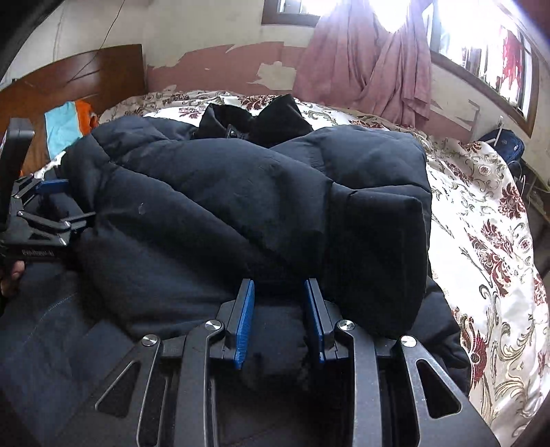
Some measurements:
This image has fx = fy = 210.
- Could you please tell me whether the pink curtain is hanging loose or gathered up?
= Gathered up
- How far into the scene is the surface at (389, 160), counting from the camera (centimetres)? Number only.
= 14.1
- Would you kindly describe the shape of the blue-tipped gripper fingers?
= They are narrow, straight and elongated.
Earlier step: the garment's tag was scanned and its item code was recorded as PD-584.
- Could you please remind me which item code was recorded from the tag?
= PD-584
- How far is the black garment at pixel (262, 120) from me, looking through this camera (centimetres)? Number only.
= 29.3
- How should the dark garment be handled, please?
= Grip the fabric gently, avoiding snags
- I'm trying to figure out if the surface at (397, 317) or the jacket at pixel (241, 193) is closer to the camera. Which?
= surface at (397, 317)
